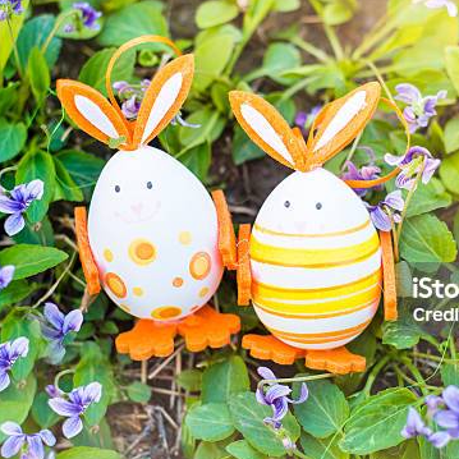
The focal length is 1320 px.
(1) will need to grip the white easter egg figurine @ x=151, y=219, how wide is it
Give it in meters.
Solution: About 0.049 meters across.
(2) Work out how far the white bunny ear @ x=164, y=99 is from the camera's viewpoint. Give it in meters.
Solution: Close to 0.426 meters.
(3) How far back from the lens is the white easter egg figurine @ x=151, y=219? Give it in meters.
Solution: 0.421 meters, roughly.
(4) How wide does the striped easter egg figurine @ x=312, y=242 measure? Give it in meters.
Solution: I'd put it at 0.049 meters.
